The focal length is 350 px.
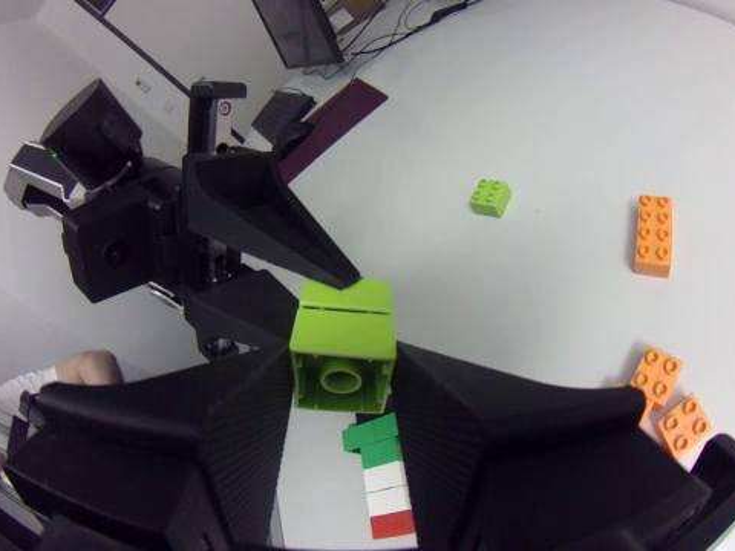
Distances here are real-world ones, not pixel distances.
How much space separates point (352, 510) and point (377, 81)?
2.513 feet

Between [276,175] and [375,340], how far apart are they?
9.5 cm

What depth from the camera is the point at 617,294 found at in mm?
214

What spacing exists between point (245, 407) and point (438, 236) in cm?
32.0

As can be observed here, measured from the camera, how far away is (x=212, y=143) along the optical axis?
0.142 meters

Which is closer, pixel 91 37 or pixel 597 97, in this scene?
pixel 597 97

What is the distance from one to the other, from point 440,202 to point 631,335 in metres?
0.250

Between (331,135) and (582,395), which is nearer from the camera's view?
(582,395)

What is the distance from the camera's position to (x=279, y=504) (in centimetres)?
29.3

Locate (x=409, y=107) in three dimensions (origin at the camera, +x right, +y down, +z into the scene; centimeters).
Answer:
(7.4, -28.1, 53.8)

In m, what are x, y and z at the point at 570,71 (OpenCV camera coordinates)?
(0.276, -0.266, 0.347)

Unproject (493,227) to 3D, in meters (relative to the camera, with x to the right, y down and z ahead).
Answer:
(0.122, -0.045, 0.320)

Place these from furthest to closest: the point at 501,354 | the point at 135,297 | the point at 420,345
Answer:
the point at 135,297, the point at 420,345, the point at 501,354

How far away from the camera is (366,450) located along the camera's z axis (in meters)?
0.244

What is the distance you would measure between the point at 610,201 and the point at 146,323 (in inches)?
58.34

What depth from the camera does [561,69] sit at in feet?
1.179

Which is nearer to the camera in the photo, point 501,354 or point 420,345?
point 501,354

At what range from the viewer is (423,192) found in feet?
1.333

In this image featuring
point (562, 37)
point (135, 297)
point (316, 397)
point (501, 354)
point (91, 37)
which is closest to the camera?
point (316, 397)

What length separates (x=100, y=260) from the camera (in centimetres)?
13.0

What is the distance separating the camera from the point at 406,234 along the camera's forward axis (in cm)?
38.8

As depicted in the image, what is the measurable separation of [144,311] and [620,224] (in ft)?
4.897

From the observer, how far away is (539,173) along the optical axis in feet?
1.029
